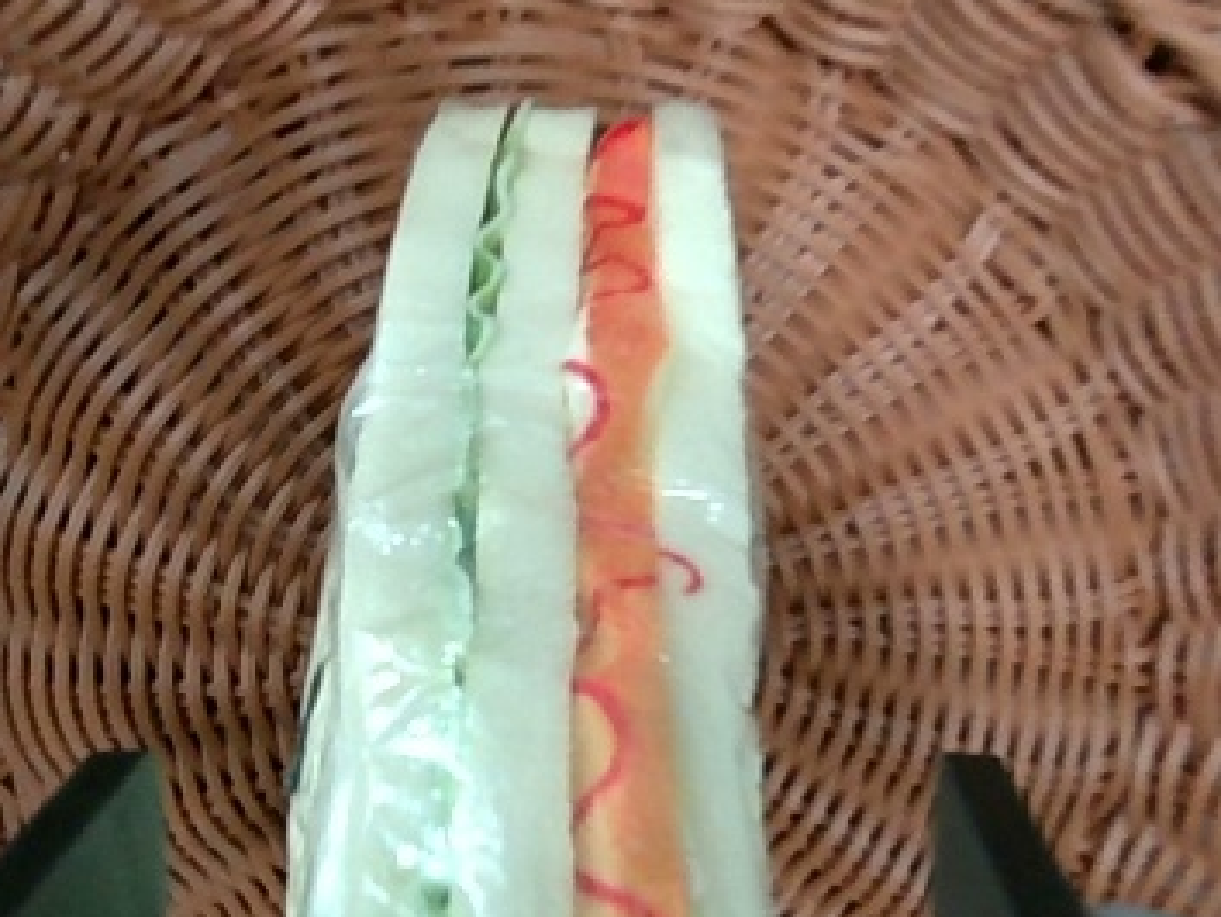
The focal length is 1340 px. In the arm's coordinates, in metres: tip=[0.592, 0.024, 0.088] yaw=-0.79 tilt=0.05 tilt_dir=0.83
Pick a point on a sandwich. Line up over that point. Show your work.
Sandwich: pixel (546, 642)
Going straight down, the gripper lands at: (558, 776)
Gap right in the picture ≈ 0.000 m
Gap up in the picture ≈ 0.020 m
Picture right, in the arm's axes = (cos(yaw), sin(yaw)) = (cos(-0.79), sin(-0.79)) = (0.704, -0.710)
Picture up, in the arm's axes = (-sin(yaw), cos(yaw)) = (0.710, 0.704)
Move = gap right × picture right + gap up × picture up = 0.000 × (0.704, -0.710) + 0.020 × (0.710, 0.704) = (0.014, 0.014) m
Target = tip + move = (0.592, 0.024) + (0.014, 0.014) = (0.606, 0.038) m
Length of the move = √(0.014² + 0.014²) = 0.01980 m
Lined up before moving (within 0.02 m)? 0.01980 < 0.02, so yes
